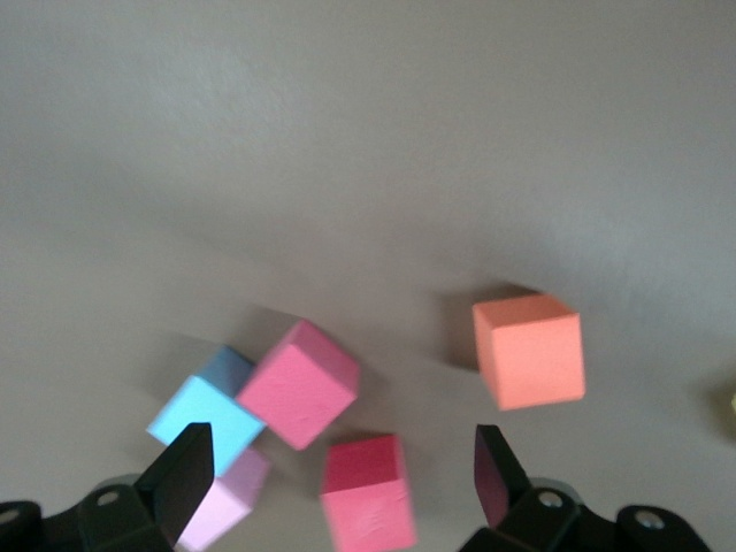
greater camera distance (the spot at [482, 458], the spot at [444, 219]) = the spot at [444, 219]
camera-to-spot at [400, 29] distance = 31 centimetres
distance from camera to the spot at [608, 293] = 36 centimetres
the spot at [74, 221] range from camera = 34 centimetres
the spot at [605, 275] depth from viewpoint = 35 centimetres
